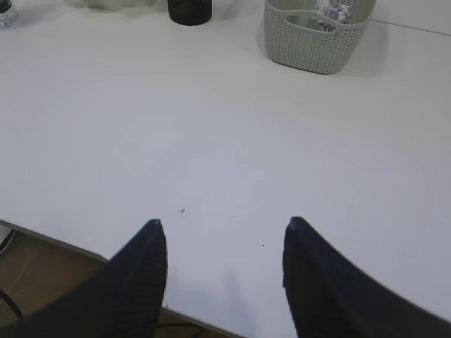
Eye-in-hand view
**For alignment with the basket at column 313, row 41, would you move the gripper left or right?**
right

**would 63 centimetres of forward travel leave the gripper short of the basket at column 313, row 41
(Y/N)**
N

